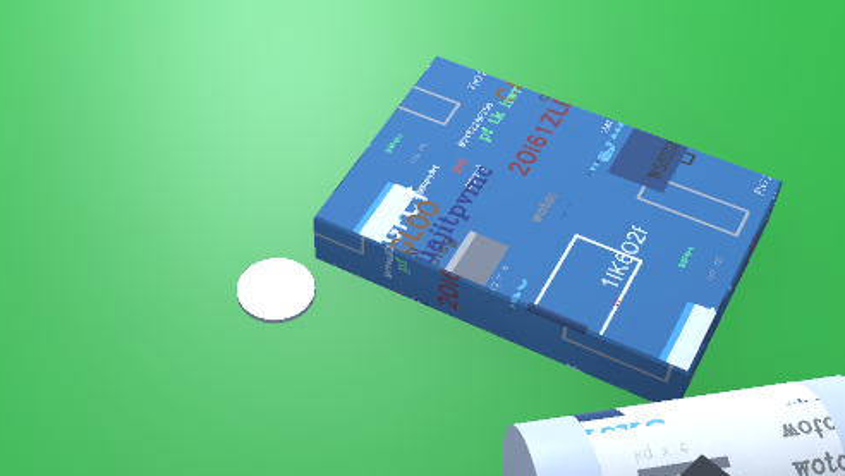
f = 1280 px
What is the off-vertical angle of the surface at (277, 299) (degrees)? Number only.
90
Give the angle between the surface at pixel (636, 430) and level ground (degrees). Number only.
19
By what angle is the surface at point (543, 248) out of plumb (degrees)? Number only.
90
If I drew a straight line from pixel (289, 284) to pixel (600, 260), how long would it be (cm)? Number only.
9
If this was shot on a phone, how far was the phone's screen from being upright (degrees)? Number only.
49
